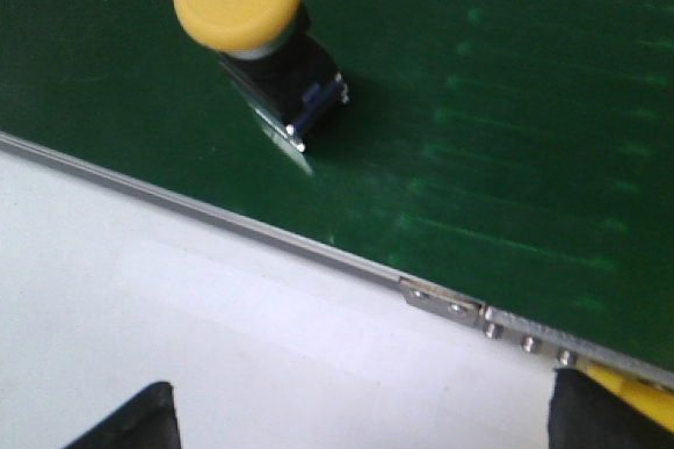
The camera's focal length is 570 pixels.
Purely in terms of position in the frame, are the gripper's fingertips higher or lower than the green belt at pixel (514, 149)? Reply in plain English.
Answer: The gripper's fingertips are lower in the frame.
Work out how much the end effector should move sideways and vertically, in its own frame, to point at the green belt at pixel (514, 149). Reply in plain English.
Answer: Aligning the claw with the green belt at pixel (514, 149) in the tool frame takes 2.2 inches to the right and 1.4 inches up.
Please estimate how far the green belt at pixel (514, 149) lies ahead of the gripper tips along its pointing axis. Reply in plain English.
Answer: The approach-axis offset between the TCP and the green belt at pixel (514, 149) is 4.9 inches.
